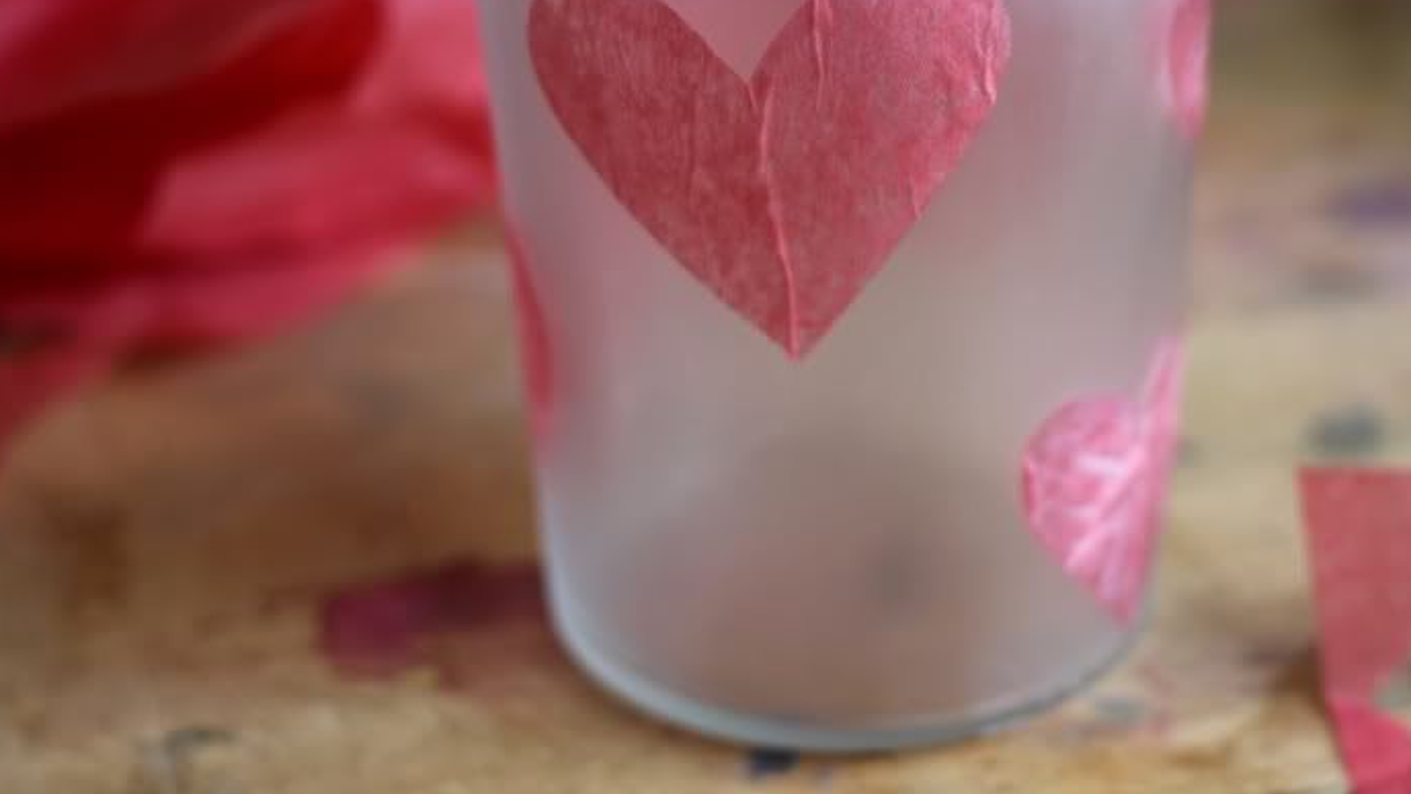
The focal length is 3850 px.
the jar base depth (from camera): 37 centimetres
length of the jar base: 5 centimetres
